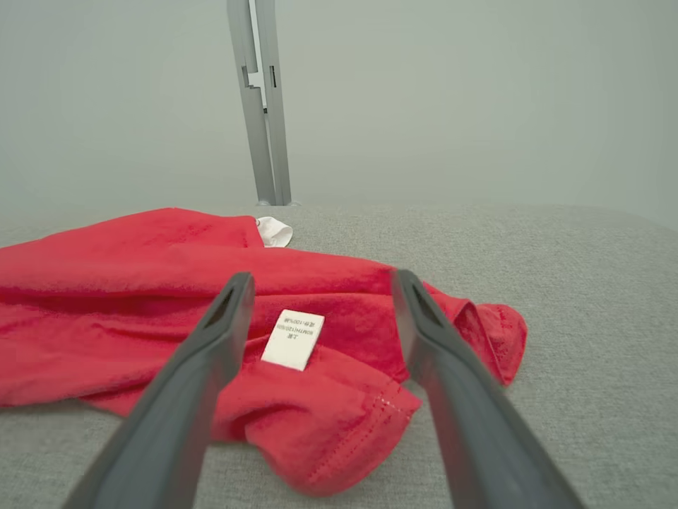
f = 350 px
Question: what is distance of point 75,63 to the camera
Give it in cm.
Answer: About 61.0 centimeters from the camera.

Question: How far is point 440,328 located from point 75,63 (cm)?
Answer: approx 83.5 centimeters

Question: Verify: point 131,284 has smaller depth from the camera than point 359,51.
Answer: Yes

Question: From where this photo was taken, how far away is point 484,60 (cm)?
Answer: I'd say 59.8 centimeters.

